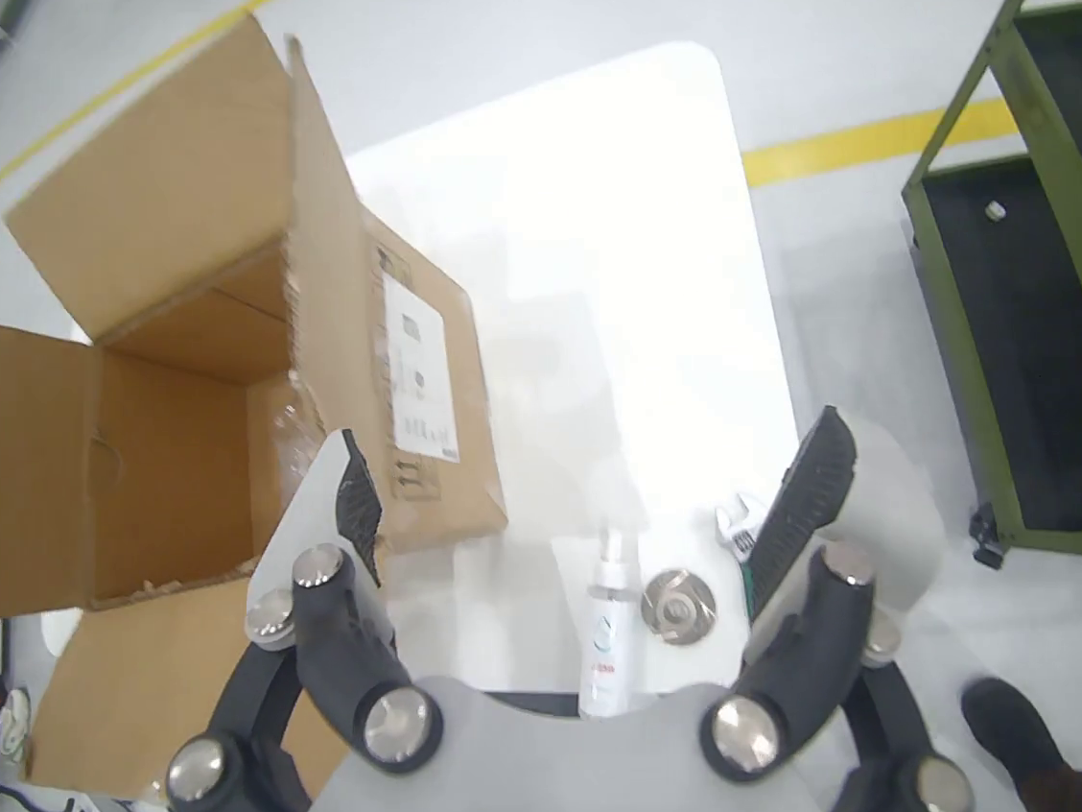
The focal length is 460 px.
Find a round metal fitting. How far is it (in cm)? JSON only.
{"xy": [677, 607], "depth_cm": 34.4}
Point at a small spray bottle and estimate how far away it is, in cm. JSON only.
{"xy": [606, 627], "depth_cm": 33.4}
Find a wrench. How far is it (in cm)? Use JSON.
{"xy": [739, 530], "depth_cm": 34.6}
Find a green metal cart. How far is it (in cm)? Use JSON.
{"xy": [1069, 307], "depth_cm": 70.6}
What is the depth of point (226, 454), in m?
0.480
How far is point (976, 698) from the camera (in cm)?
72.6
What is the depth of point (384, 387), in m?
0.287
